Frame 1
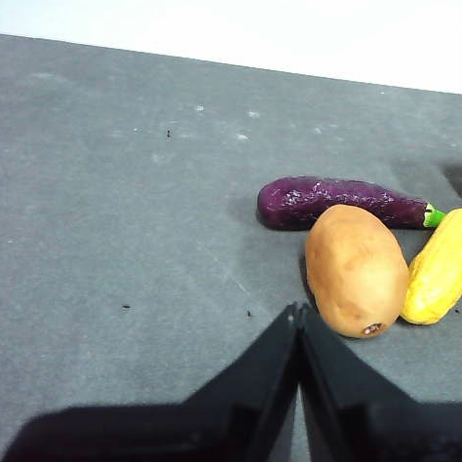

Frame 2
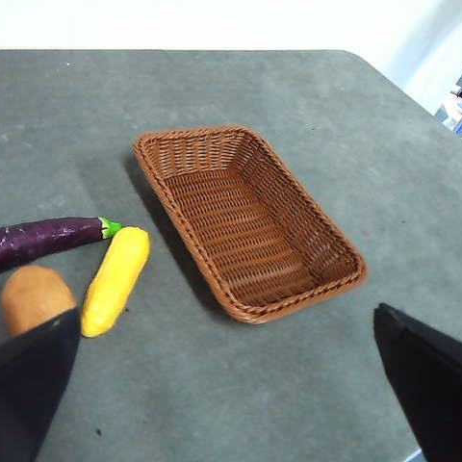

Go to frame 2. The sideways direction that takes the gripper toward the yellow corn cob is left.
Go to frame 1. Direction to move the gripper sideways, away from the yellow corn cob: left.
